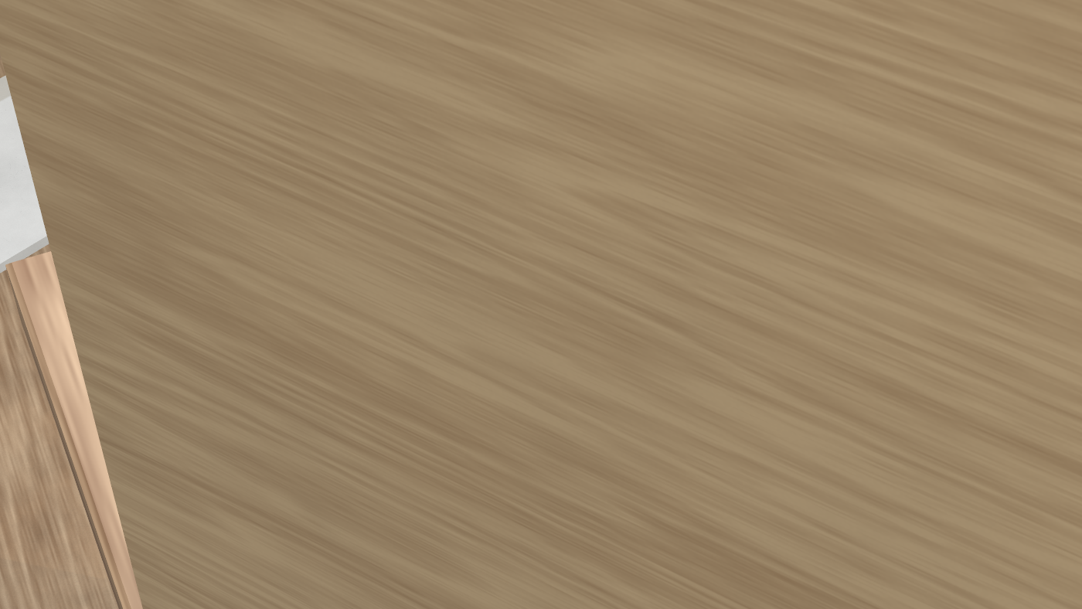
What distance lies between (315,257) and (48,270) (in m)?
0.299

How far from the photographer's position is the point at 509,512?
17.08 inches

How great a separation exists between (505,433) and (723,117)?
105 millimetres

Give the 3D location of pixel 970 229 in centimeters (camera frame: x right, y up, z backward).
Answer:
(6.1, 1.1, -31.8)

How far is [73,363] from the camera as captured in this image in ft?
2.185

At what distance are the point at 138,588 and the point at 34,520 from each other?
3.088 ft

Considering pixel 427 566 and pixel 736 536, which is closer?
pixel 736 536

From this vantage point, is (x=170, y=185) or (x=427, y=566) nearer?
(x=170, y=185)

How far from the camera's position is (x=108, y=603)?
141.1 centimetres

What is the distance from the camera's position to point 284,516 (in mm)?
487

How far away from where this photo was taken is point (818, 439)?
36.6 centimetres

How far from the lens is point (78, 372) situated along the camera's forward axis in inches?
26.11

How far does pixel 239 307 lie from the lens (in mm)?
444

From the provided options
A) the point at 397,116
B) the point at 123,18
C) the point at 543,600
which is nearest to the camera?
the point at 397,116

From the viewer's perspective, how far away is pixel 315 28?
37.5cm

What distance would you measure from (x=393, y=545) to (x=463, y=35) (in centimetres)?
14.8

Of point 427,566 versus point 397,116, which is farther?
point 427,566

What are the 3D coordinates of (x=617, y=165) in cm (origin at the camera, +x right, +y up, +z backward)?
(1.2, 2.2, -35.2)

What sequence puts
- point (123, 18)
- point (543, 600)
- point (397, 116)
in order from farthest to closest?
point (543, 600) > point (123, 18) > point (397, 116)

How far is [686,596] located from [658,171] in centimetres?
10.2

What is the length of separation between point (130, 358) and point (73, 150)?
0.058 m

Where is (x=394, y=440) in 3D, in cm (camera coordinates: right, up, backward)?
(-2.9, -2.7, -44.2)

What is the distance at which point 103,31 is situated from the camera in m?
0.411
